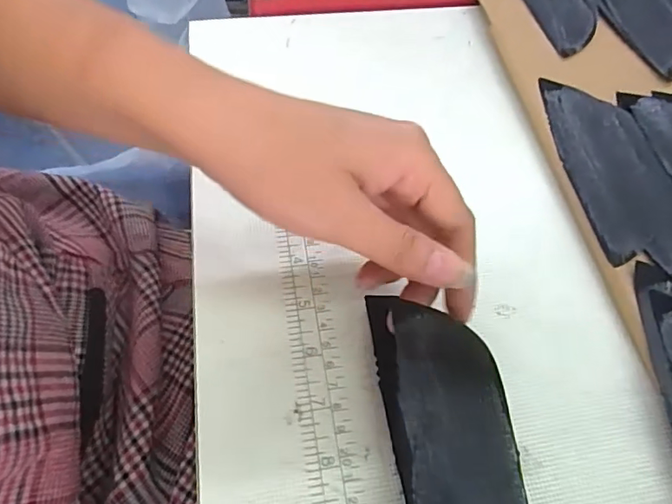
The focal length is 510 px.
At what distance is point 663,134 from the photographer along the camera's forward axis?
1.042 ft

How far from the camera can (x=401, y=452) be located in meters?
0.21

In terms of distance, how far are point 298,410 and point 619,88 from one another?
29.1 centimetres

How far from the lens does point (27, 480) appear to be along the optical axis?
226 millimetres

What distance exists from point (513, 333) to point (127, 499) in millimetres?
219

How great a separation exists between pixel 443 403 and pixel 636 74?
27.2cm

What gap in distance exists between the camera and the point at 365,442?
0.769 feet

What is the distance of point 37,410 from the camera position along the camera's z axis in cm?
23.6

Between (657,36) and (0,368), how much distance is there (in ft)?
1.47

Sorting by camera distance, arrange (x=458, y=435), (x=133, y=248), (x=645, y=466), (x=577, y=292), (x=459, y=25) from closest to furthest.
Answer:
(x=458, y=435)
(x=645, y=466)
(x=577, y=292)
(x=133, y=248)
(x=459, y=25)

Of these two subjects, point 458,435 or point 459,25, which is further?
point 459,25

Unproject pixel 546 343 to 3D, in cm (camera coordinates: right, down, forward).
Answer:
(10.7, 4.6, 26.4)

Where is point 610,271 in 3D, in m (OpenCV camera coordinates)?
(0.147, 0.010, 0.275)

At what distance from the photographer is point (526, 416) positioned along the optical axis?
0.24m

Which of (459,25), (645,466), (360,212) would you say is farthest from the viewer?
(459,25)

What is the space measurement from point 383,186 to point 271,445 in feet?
0.41

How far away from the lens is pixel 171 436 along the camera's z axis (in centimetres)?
30.2

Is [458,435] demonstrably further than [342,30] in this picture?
No

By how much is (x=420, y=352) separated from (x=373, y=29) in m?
0.28

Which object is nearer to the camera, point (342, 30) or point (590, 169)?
point (590, 169)

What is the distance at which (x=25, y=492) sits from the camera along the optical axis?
0.742 ft

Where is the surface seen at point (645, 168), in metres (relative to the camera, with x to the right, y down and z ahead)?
(0.184, -0.050, 0.303)

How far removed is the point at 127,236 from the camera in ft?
1.16
